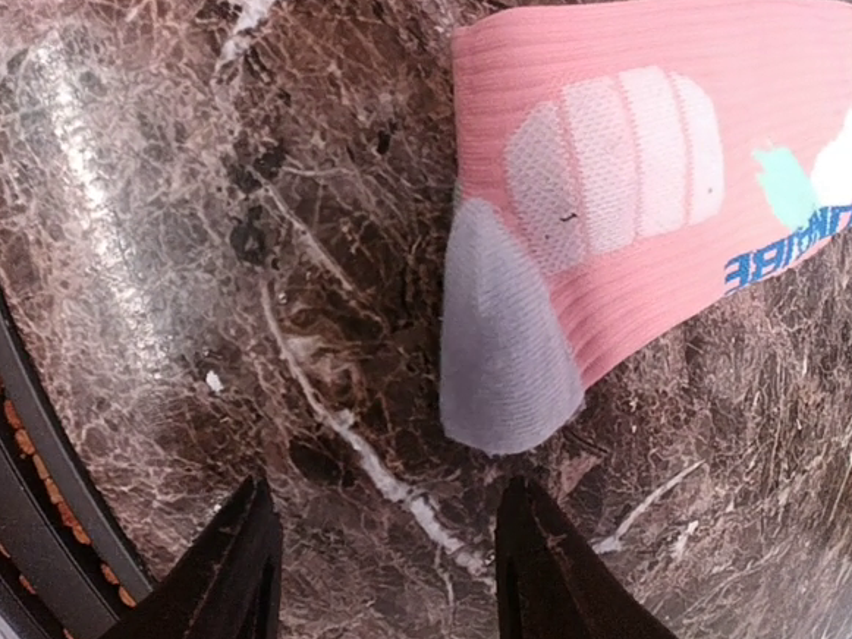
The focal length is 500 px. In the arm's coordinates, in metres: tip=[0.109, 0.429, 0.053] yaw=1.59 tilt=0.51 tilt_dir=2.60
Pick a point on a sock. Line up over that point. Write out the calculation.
Sock: pixel (660, 151)
Going straight down, the gripper lands at: (343, 407)
Offset right in the image ~ 0.067 m
Offset up in the image ~ 0.063 m
Image right, in the arm's axes = (cos(yaw), sin(yaw)) = (cos(1.59), sin(1.59)) = (-0.019, 1.000)
Image up, in the arm's axes = (-sin(yaw), cos(yaw)) = (-1.000, -0.019)
Move = offset right * image right + offset up * image up = 0.067 * (-0.019, 1.000) + 0.063 * (-1.000, -0.019) = (-0.064, 0.066) m
Target = tip + move = (0.109, 0.429) + (-0.064, 0.066) = (0.045, 0.495) m
Distance to move = sqrt((-0.064)**2 + 0.066**2) = 0.092 m
Lined up before the move (within 0.02 m)? 0.092 >= 0.02, so no
